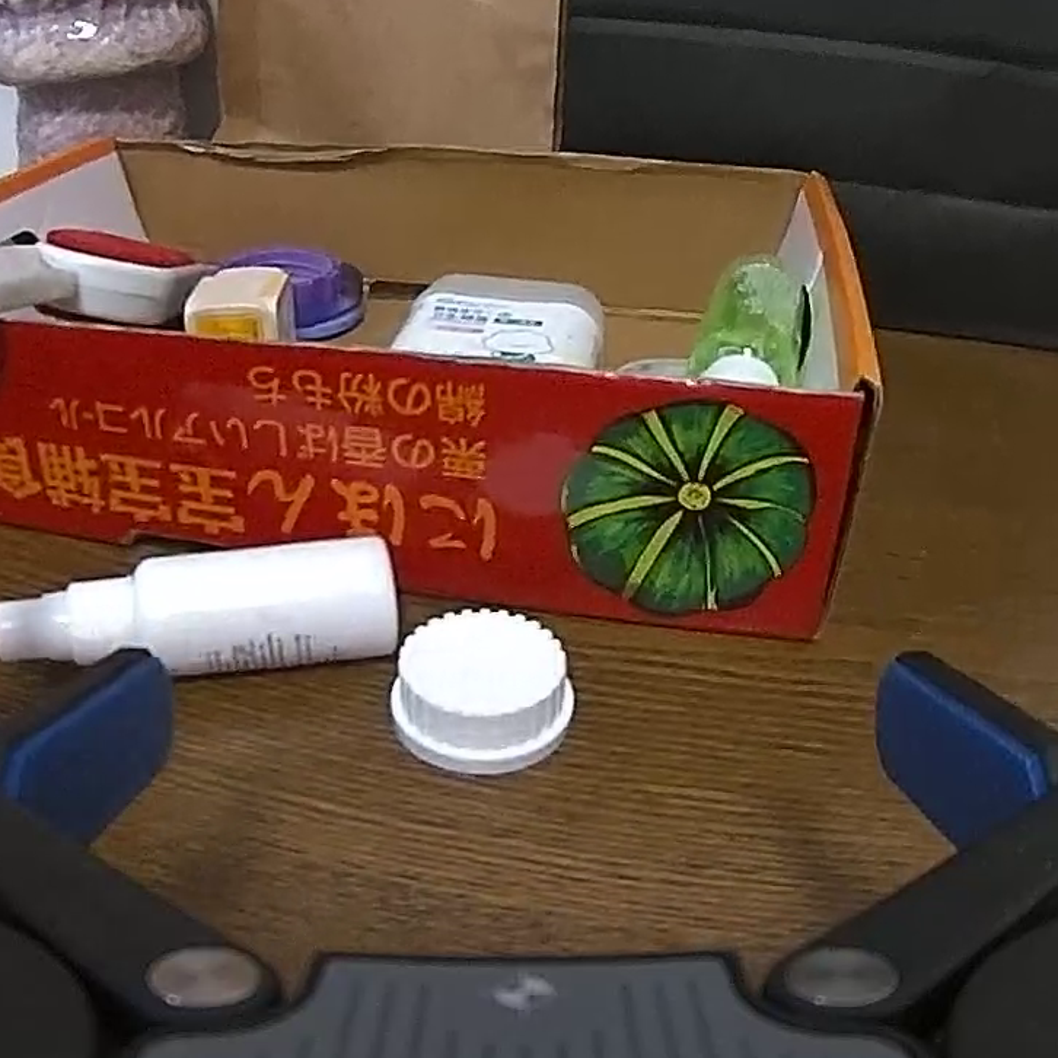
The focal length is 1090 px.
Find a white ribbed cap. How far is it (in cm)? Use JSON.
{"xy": [481, 691], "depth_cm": 22.1}
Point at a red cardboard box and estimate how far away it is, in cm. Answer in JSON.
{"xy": [292, 474], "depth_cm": 26.6}
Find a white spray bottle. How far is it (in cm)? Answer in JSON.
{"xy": [220, 604], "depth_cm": 23.1}
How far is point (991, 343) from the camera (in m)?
0.455
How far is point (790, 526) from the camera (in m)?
0.247
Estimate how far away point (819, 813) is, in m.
0.210
